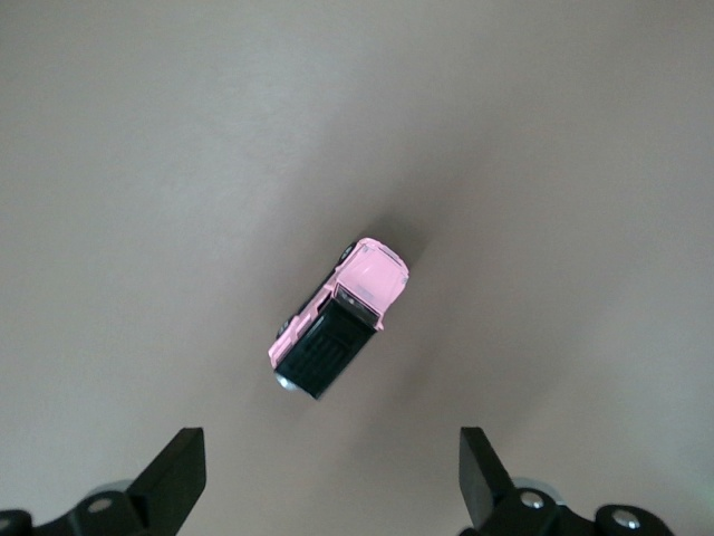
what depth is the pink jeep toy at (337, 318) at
0.314 m.

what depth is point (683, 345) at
0.410 m.

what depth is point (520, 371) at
0.395 m.

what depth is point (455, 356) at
0.384 m.

